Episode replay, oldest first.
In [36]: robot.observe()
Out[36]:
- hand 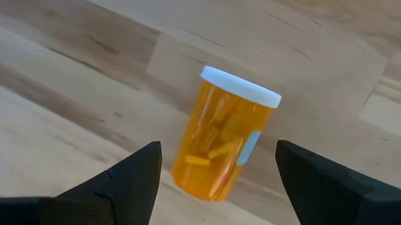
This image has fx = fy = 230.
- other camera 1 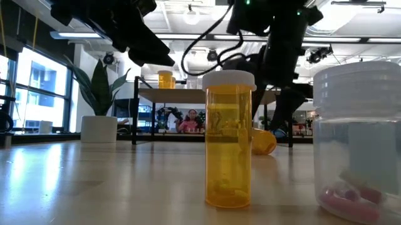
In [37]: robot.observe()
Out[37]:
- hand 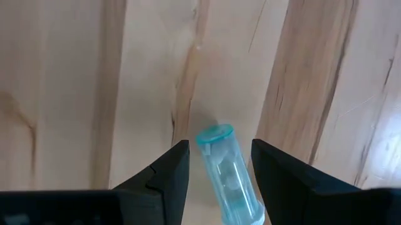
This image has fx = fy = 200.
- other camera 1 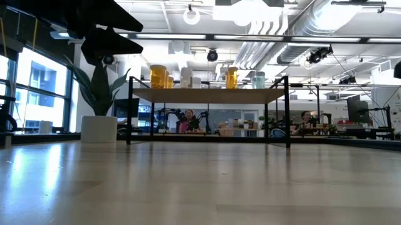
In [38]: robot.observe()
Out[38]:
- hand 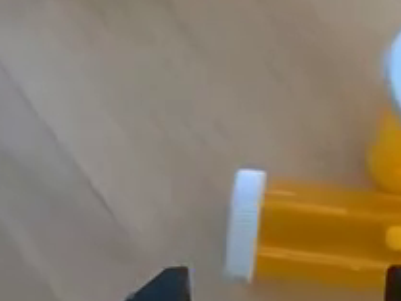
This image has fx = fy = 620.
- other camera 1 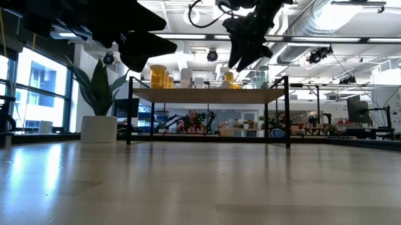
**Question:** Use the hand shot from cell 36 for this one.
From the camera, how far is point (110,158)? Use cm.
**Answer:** 16.8 cm

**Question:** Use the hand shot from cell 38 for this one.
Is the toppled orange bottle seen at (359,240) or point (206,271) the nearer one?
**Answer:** the toppled orange bottle seen at (359,240)

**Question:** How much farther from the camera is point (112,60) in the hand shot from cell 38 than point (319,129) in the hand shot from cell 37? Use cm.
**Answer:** 5.4 cm

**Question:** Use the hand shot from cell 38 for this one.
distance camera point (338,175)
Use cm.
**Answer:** 16.6 cm

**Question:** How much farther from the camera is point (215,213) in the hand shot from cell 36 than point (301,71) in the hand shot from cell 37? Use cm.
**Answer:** 3.8 cm

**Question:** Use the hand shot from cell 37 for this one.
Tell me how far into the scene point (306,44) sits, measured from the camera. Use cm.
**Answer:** 11.8 cm

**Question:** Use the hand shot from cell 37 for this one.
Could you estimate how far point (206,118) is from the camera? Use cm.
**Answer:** 12.5 cm

